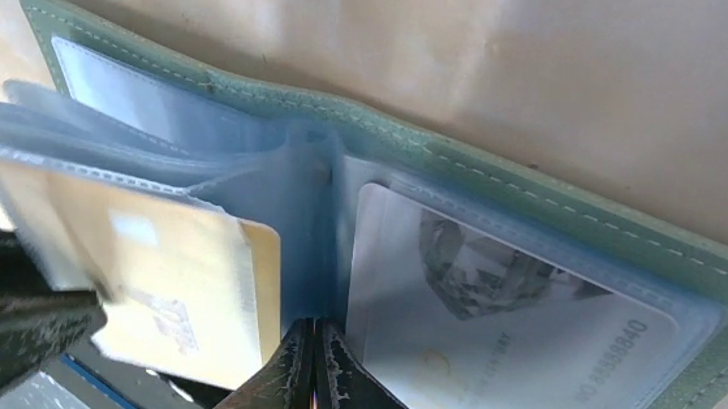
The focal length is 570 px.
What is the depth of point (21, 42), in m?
0.15
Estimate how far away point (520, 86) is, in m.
0.08
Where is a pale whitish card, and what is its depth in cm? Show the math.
Location: (516, 352)
Opposite edges: (351, 284), (636, 406)
Apparent size = √((636 - 351)² + (406 - 284)²) = 310 px
Physical size ≈ 5.7 cm
Distance = focal length · physical size / apparent size = 570 · 5.7 / 310 = 10.5 cm
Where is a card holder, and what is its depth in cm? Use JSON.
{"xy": [225, 116], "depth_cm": 11.0}
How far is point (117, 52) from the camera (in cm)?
12.0
